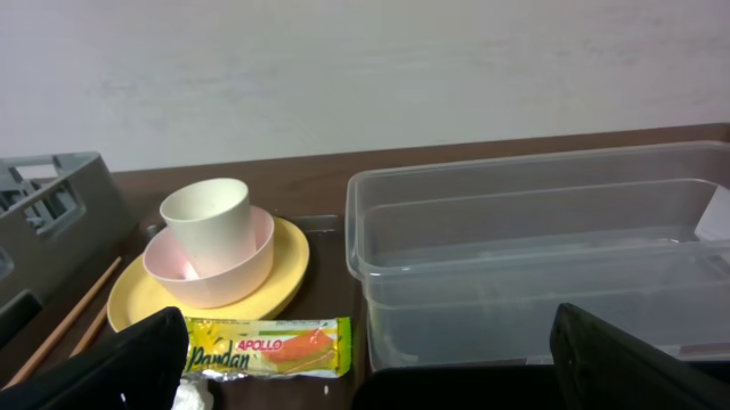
<question>If the cup @ column 224, row 222 switched sides relative to the gripper, would it end up on the camera's right?
Options: no | yes</question>
<answer>yes</answer>
<question>To get farther from the green-and-orange snack wrapper @ column 240, row 349, which way should the gripper slide sideways in the camera's view, left or right?
Options: left | right</question>
<answer>right</answer>
<question>If a caption for this image read 'the cup @ column 224, row 222 is on the left, the chopstick @ column 31, row 362 is on the right', would the caption contain an error?
Options: no | yes</question>
<answer>yes</answer>
<question>If the image were flipped horizontally, which would be further left, the chopstick @ column 31, row 362 or the green-and-orange snack wrapper @ column 240, row 349?
Options: the green-and-orange snack wrapper | the chopstick</question>
<answer>the green-and-orange snack wrapper</answer>
<question>Which way should the camera turn, right or left, for the pink bowl @ column 219, row 289 to still be visible after whatever is at the centre of the current view has left the frame?
Options: right | left</question>
<answer>left</answer>
